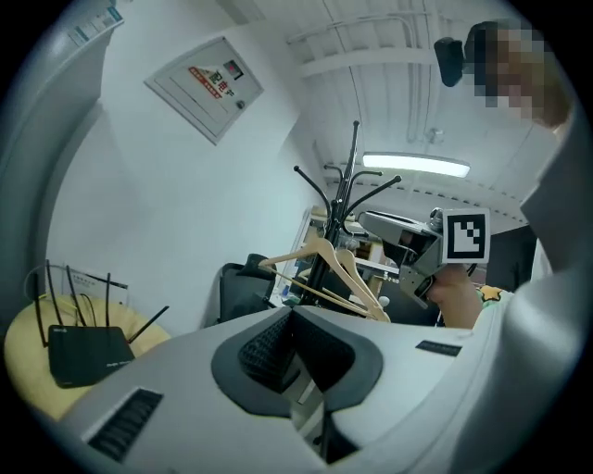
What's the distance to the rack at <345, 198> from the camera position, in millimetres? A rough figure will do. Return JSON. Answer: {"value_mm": 480}
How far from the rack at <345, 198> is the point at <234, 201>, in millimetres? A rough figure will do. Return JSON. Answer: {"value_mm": 636}
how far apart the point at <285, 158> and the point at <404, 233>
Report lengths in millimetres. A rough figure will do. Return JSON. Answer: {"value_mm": 1442}
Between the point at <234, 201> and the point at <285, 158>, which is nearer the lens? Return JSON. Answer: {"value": "point at <234, 201>"}
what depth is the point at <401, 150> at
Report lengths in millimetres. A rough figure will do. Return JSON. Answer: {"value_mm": 1422}
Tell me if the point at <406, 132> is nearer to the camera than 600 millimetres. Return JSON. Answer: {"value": false}
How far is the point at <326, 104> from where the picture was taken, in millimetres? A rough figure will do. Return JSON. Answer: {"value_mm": 1277}
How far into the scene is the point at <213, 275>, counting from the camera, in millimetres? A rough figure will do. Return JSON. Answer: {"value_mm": 775}
